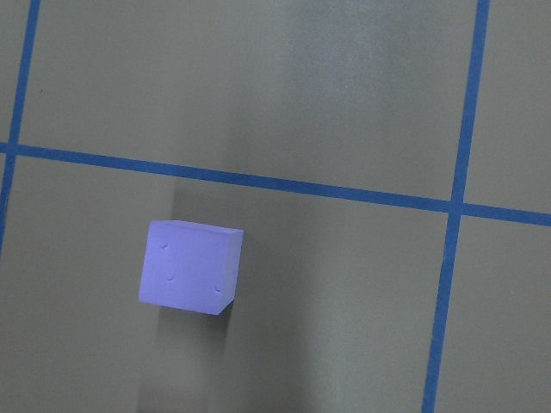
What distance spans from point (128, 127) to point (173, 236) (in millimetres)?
128

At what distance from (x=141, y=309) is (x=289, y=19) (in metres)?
0.29

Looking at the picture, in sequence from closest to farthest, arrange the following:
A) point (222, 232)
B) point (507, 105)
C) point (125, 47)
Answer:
point (222, 232) < point (507, 105) < point (125, 47)

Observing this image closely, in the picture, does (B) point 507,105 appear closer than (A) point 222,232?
No

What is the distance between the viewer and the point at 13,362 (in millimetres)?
365

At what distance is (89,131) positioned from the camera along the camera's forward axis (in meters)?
0.36

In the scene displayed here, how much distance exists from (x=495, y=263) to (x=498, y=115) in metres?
0.12

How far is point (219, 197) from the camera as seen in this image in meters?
0.35

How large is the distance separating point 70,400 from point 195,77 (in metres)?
0.31

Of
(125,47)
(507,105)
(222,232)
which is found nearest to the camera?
(222,232)

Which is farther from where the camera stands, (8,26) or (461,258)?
(8,26)

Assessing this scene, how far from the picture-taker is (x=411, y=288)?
0.33 metres

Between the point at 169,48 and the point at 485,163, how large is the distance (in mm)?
290

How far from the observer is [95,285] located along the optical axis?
0.36 m

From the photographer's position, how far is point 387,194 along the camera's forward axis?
0.33 metres

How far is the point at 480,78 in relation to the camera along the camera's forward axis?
32.8cm

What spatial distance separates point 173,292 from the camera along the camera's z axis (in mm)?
289

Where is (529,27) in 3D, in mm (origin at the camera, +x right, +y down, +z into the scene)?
(208, -147, 325)

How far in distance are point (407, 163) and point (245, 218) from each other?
0.475ft

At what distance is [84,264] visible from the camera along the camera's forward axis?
36.0cm

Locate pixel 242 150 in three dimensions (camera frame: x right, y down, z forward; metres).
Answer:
(-0.029, -0.048, 0.348)

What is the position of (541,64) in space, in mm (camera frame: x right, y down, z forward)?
(218, -116, 323)
